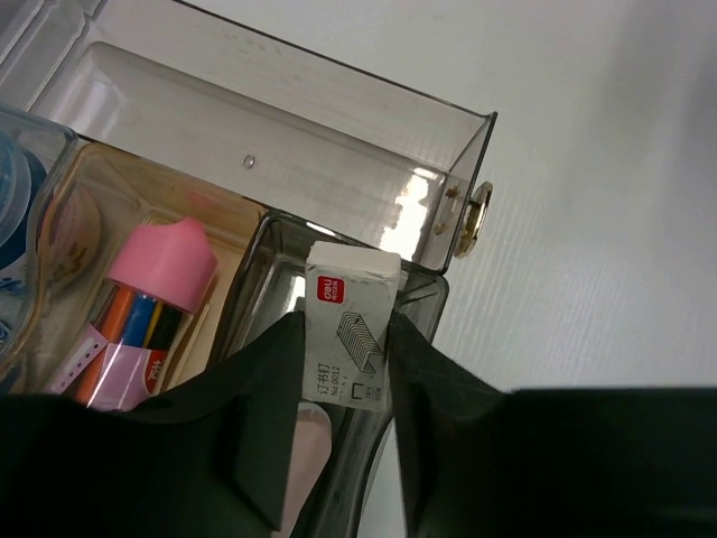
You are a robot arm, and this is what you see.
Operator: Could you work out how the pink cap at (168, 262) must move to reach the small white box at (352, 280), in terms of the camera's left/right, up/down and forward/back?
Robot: right by 8.1 cm; down by 0.6 cm; back by 5.9 cm
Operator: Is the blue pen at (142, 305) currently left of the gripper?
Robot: yes
